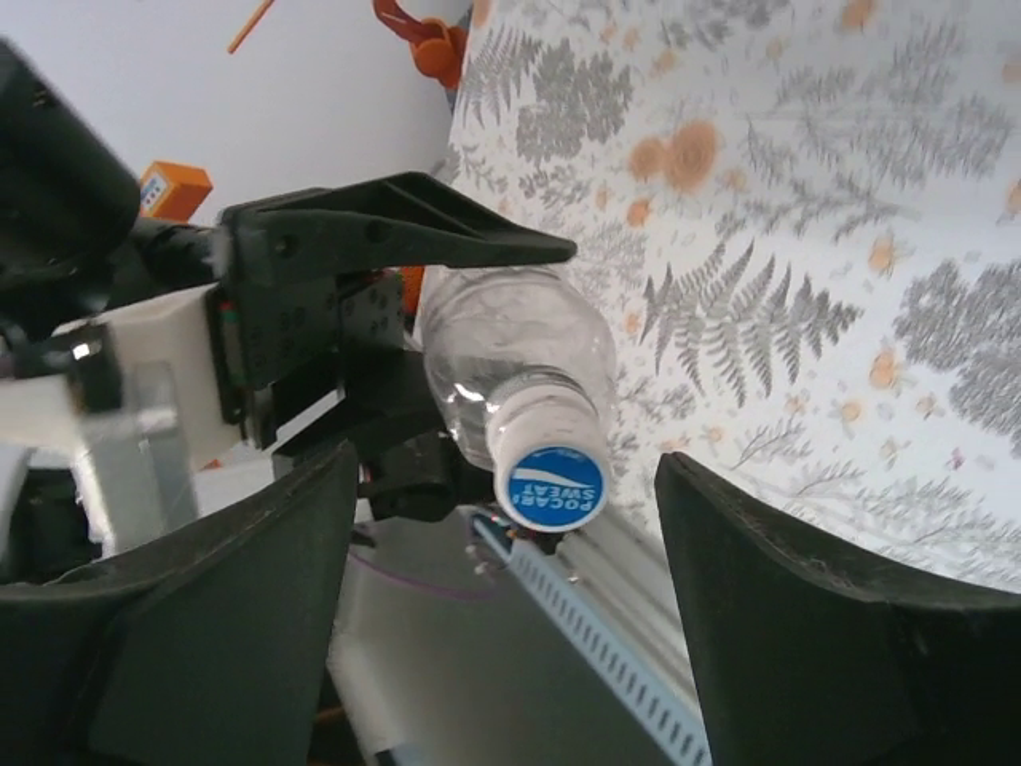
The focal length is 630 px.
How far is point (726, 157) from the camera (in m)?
0.399
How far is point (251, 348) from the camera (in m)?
0.205
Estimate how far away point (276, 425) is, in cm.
23.4
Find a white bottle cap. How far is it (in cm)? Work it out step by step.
Position in the image: (544, 438)
Edges: (538, 385), (561, 532)
Size in pixels = √((561 - 538)² + (532 - 385)²) = 149 px
Physical size ≈ 3.9 cm
Depth = focal length · physical size / size in pixels = 630 · 3.9 / 149 = 16.5 cm
